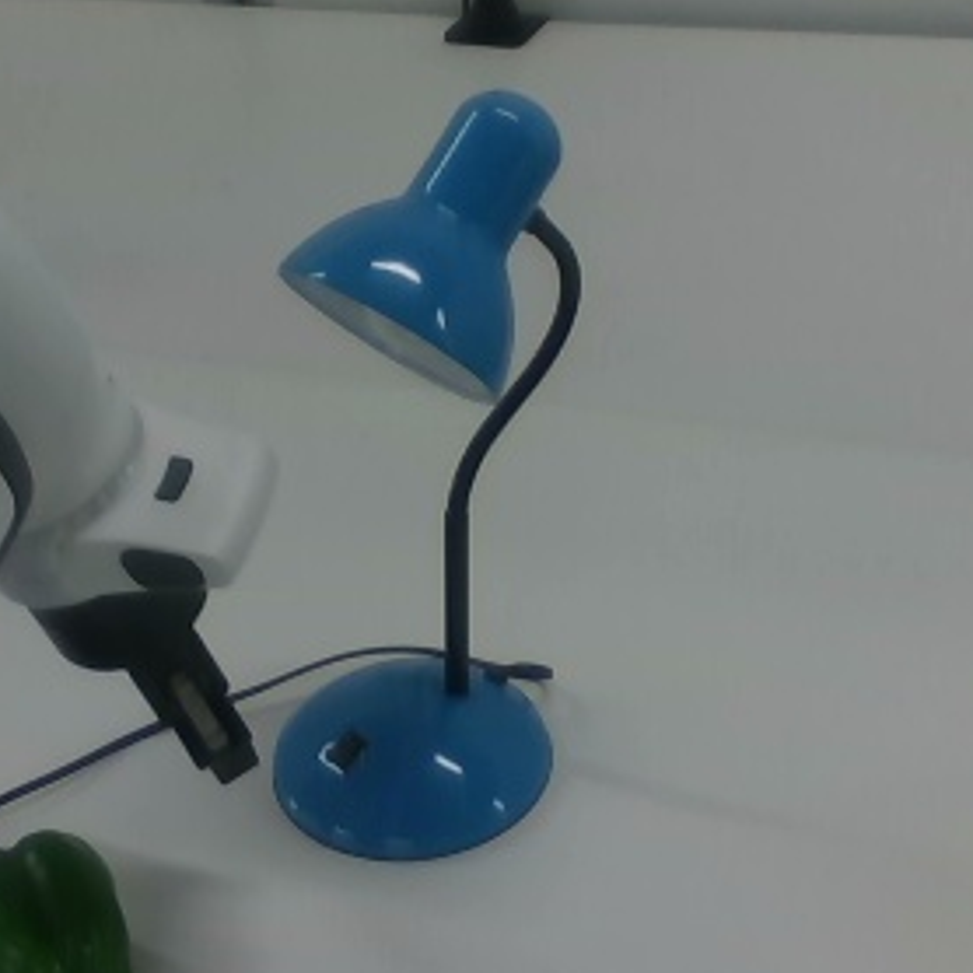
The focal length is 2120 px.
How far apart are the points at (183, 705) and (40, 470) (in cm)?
15.2
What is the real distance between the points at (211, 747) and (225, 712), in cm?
2.1
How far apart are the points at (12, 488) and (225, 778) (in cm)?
27.8
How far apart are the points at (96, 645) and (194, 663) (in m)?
0.046
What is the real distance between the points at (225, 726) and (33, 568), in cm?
12.3
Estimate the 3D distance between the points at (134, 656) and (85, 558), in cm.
7.5
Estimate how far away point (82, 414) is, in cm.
79.5
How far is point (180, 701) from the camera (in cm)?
90.6
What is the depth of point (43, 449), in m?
0.785
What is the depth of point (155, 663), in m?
0.879
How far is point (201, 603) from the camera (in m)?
0.883
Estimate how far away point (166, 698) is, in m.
0.888
